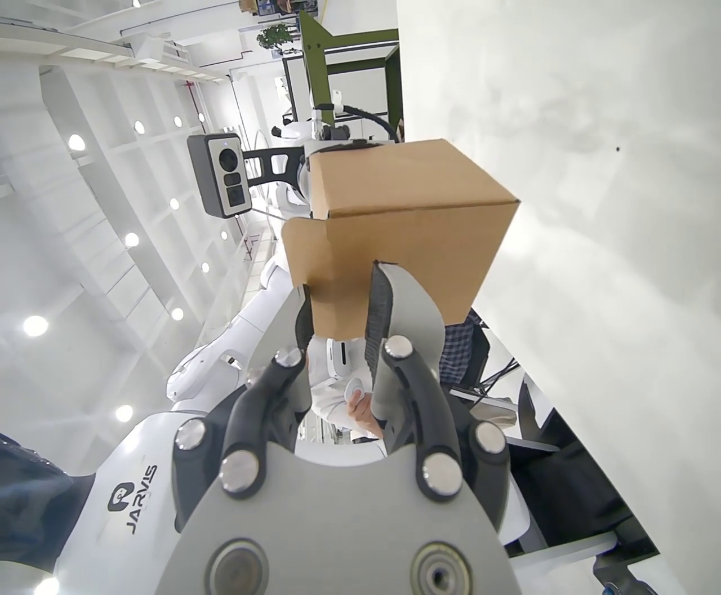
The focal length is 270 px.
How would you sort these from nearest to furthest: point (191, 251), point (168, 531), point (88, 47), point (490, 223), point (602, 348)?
point (490, 223), point (602, 348), point (168, 531), point (88, 47), point (191, 251)

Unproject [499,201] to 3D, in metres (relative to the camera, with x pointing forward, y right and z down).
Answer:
(0.124, 0.067, -0.038)

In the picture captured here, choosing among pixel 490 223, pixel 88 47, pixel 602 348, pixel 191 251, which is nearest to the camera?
pixel 490 223

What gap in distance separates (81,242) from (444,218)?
4.449 m

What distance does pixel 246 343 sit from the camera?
0.531 metres

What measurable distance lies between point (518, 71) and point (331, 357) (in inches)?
31.37

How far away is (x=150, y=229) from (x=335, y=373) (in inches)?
174.73

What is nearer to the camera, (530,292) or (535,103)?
(535,103)

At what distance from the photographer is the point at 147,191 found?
4.013 metres

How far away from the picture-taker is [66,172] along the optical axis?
2983mm

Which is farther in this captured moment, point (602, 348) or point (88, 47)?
point (88, 47)

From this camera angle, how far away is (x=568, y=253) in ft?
0.788

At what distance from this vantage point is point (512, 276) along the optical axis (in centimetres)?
33.1

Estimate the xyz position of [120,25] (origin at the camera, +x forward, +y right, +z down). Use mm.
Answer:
(3214, -3210, -3481)

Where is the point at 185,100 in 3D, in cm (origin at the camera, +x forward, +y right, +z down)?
(511.0, -339.6, -359.5)

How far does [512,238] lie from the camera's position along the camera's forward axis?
1.029 feet

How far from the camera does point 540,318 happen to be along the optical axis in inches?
11.79

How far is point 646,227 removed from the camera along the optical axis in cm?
16.8

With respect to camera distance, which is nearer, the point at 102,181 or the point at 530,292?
the point at 530,292

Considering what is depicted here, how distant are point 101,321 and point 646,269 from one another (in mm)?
4644

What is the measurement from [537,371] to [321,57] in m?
0.852

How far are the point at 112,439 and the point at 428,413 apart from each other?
14.616 feet

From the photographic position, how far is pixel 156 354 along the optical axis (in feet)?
12.343
